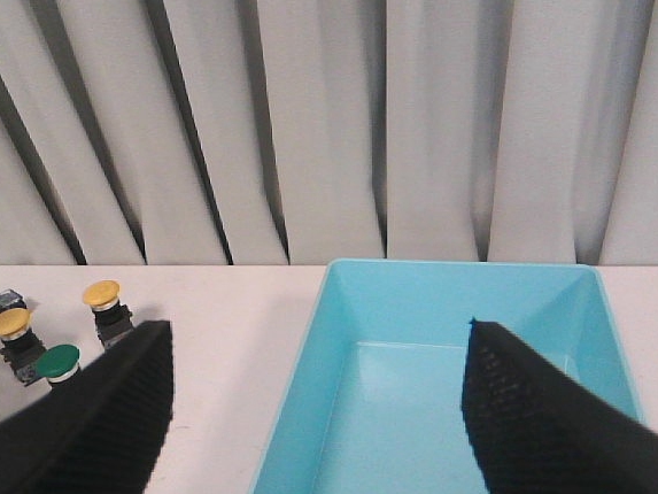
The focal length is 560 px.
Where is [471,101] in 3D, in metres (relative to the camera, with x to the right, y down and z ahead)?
(0.144, -0.147, 0.571)

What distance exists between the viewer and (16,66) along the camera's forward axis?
0.595m

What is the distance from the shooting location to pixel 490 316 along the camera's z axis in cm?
55.3

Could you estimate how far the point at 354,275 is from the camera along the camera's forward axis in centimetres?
55.6

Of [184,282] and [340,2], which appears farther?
[184,282]

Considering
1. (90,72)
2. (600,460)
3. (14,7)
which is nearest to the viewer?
(600,460)

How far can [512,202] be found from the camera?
624mm

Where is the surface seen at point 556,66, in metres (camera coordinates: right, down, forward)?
(0.209, -0.167, 0.522)

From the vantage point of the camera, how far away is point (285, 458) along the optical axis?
1.323ft

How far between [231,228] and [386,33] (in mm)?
304

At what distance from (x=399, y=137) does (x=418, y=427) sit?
0.933ft

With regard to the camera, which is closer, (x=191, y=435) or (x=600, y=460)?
(x=600, y=460)

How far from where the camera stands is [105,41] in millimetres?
566

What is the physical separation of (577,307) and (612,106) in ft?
0.657

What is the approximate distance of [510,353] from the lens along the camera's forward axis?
10.0 cm

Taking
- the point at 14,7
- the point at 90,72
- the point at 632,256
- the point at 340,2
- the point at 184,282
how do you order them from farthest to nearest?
1. the point at 184,282
2. the point at 632,256
3. the point at 90,72
4. the point at 14,7
5. the point at 340,2

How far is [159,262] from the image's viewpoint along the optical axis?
0.767 m

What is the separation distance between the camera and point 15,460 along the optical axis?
66 mm

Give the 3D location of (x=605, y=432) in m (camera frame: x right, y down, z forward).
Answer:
(0.036, 0.024, 0.076)

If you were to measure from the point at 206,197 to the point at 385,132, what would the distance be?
23.6 centimetres

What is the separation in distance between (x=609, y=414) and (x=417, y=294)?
0.477 m

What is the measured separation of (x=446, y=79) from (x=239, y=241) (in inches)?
12.75

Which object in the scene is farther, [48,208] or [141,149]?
[48,208]
